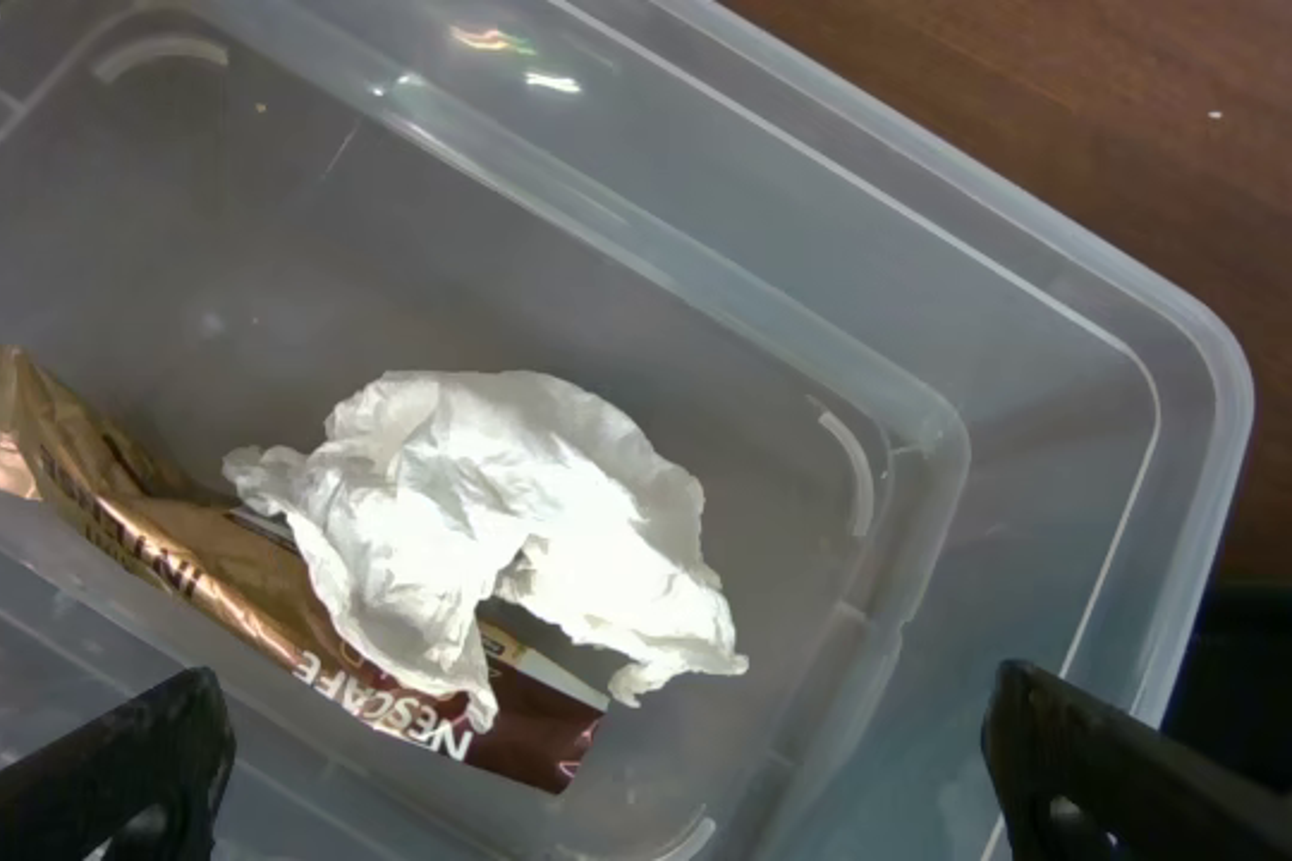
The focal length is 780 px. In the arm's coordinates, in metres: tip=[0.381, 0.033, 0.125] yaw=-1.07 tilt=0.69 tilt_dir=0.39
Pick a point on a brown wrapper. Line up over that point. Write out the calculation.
Brown wrapper: at (46, 450)
Spot straight below the gripper: (571, 657)
Gap right in the image ≈ -0.129 m
Gap up in the image ≈ 0.048 m
Image right, in the arm's axes = (cos(yaw), sin(yaw)) = (cos(-1.07), sin(-1.07)) = (0.480, -0.877)
Image up, in the arm's axes = (-sin(yaw), cos(yaw)) = (0.877, 0.480)
Move = gap right · image right + gap up · image up = -0.129 · (0.480, -0.877) + 0.048 · (0.877, 0.480) = (-0.020, 0.136) m
Goal = tip + move = (0.381, 0.033) + (-0.020, 0.136) = (0.361, 0.169) m
Length of the move = √((-0.020)² + 0.136²) = 0.137 m
Lined up to begin with (within 0.02 m)? 0.137 ≥ 0.02, so no
